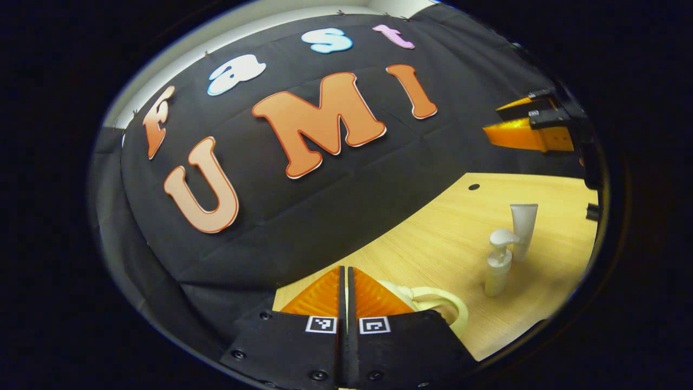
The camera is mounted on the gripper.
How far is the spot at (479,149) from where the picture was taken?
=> 73.4 cm
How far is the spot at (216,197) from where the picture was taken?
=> 47.4 cm
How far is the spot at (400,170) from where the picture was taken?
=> 68.6 cm
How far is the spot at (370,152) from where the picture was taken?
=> 62.2 cm
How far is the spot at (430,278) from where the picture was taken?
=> 39.1 cm
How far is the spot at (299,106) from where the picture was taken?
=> 47.4 cm
